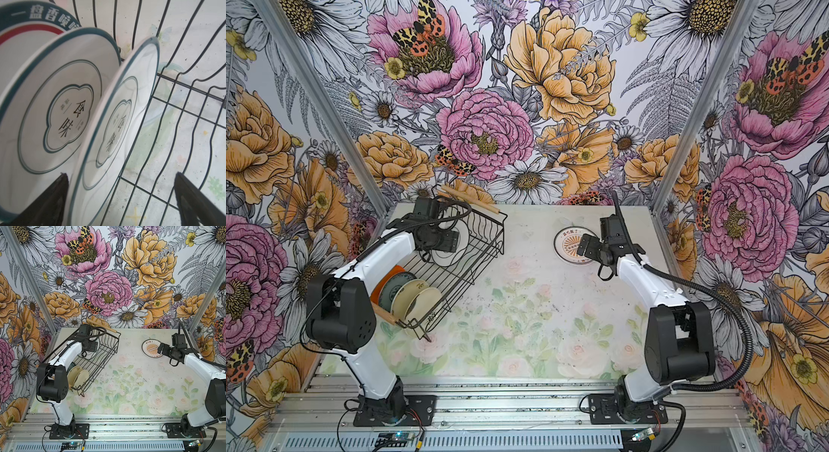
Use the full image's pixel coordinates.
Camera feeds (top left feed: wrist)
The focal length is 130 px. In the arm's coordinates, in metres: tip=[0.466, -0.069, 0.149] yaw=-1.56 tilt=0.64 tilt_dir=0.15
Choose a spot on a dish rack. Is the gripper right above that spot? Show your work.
Dish rack: pixel (190, 88)
Spot straight below the gripper: (128, 153)
Error right in the image ≈ 0.112 m
Error up in the image ≈ 0.106 m
Image right, in the arm's axes = (cos(yaw), sin(yaw)) = (cos(-1.56), sin(-1.56)) = (0.011, -1.000)
Image up, in the arm's axes = (-sin(yaw), cos(yaw)) = (1.000, 0.011)
Move = error right × image right + error up × image up = 0.112 × (0.011, -1.000) + 0.106 × (1.000, 0.011) = (0.107, -0.111) m
Goal = tip + move = (0.466, -0.069) + (0.107, -0.111) = (0.573, -0.180) m
Length of the move = √(0.107² + (-0.111)²) = 0.154 m
Lined up (within 0.02 m)? 0.154 ≥ 0.02, so no
